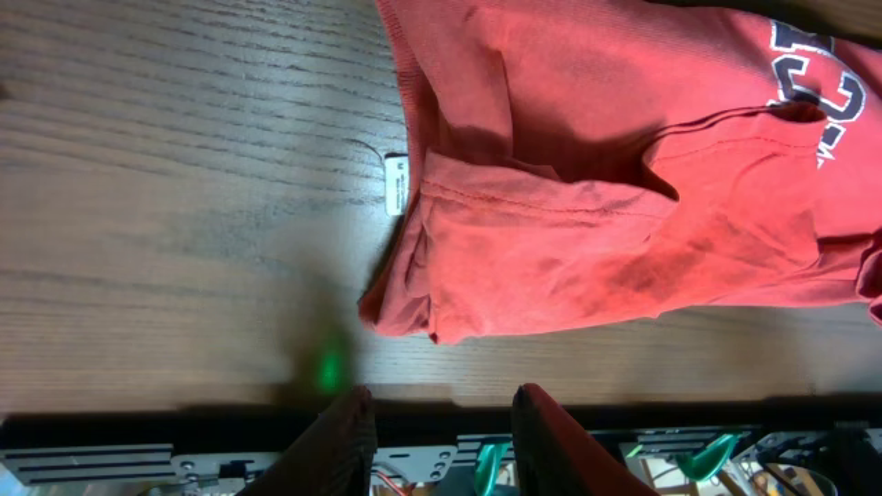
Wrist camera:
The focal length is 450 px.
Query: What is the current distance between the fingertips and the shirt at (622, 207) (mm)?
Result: 120 mm
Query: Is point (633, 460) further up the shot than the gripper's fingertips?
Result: no
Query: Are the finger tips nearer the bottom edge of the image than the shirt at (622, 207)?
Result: yes
